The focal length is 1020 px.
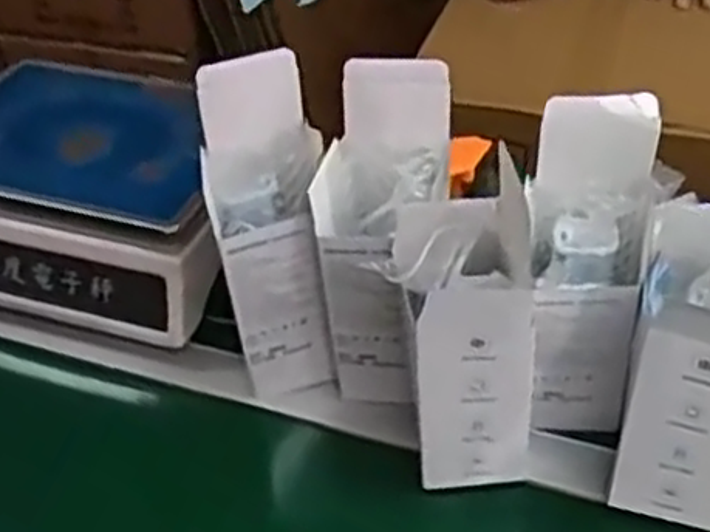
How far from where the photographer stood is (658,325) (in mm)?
574

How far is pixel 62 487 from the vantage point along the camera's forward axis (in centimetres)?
87.3

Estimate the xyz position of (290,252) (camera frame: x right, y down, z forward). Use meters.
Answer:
(-0.044, -0.009, 0.693)

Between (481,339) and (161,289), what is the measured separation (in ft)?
0.96

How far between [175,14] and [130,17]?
2.87 inches

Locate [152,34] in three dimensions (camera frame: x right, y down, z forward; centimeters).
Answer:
(-32.2, -36.8, 162.5)

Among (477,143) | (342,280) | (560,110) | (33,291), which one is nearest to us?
(560,110)

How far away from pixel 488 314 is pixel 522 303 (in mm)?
23

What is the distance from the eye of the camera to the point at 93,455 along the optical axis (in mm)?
860

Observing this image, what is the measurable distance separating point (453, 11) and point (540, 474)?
26.95 inches

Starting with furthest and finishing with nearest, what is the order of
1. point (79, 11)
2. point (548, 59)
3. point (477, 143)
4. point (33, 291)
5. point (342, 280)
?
point (79, 11) > point (548, 59) > point (477, 143) > point (33, 291) > point (342, 280)

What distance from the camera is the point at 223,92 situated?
0.67 meters

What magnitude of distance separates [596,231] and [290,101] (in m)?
0.22

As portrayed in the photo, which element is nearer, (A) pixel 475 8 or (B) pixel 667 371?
(B) pixel 667 371

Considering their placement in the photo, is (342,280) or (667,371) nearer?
(667,371)

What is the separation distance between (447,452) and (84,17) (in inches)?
47.57

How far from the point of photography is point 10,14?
166.2cm

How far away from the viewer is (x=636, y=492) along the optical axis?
0.66m

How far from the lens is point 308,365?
0.77 m

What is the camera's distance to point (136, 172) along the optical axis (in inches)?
32.56

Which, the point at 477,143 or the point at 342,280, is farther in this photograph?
the point at 477,143

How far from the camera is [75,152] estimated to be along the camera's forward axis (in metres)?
0.82

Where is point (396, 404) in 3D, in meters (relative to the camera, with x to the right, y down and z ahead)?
(0.031, 0.102, 0.754)
